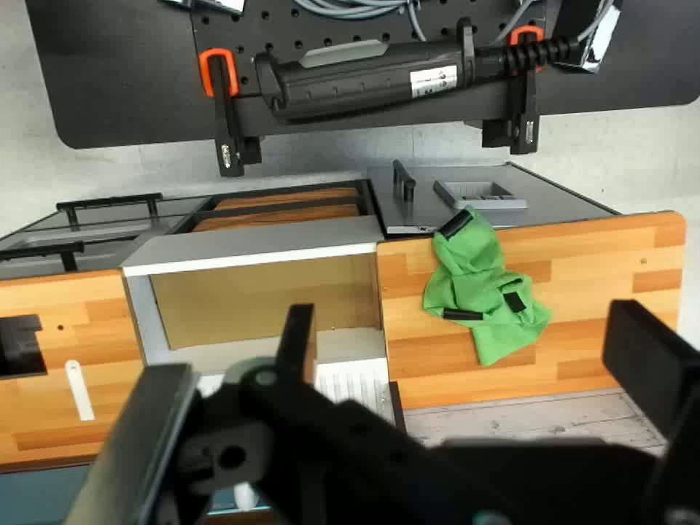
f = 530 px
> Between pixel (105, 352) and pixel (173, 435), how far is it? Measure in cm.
It's about 71.2 cm.
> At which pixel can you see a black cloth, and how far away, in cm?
I can't answer that: there isn't a black cloth in the photo.
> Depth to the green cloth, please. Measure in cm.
Its depth is about 63.0 cm.
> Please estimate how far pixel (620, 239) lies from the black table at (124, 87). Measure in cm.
Estimated: 57.4 cm.
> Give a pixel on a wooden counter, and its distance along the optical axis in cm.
(598, 270), 66.4 cm
